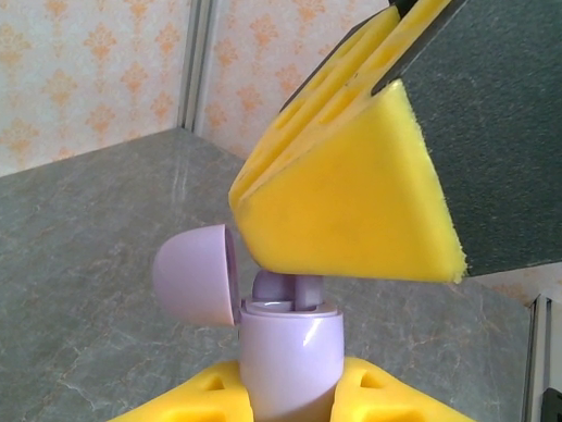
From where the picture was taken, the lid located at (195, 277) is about 7.7 cm away.
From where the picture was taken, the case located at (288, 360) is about 7.2 cm away.
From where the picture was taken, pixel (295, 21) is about 72.4 cm away.
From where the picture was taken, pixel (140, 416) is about 6.6 cm away.
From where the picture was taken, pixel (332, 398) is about 7.4 cm away.
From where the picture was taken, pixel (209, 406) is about 6.9 cm away.
